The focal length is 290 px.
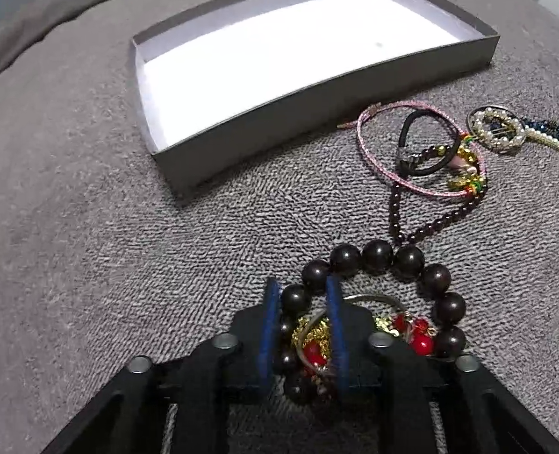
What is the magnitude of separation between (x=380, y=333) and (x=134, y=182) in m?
0.163

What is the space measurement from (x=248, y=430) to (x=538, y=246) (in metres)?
0.172

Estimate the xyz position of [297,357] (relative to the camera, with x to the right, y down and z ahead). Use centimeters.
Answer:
(0.6, 5.3, 10.9)

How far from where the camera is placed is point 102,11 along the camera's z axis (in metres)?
0.362

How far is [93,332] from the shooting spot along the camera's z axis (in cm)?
12.4

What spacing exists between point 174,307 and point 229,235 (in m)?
0.045

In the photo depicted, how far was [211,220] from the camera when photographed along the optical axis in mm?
146

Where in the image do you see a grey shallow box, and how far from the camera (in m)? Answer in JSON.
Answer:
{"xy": [318, 94], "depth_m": 0.138}

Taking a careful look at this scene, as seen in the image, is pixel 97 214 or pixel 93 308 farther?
pixel 97 214

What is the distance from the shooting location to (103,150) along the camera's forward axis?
183 millimetres

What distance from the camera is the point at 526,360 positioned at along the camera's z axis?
0.091 metres

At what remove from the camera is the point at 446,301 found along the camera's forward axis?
104 mm

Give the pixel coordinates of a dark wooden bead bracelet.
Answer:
(377, 255)

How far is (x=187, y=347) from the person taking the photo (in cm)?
11.6

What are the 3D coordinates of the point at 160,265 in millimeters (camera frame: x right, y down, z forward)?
(-61, 20, 138)

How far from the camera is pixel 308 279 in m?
0.122

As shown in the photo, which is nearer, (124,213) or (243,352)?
(243,352)

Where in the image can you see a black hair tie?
(426, 145)

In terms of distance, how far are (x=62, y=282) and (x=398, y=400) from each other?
0.186 meters

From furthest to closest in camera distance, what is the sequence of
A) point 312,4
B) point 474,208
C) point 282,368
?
point 312,4
point 474,208
point 282,368
